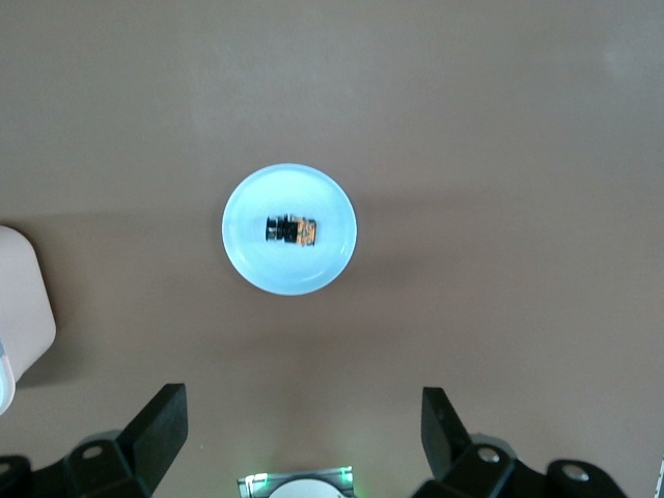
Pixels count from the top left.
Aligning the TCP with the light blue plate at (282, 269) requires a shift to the left.
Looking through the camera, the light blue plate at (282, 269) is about 58.3 cm away.
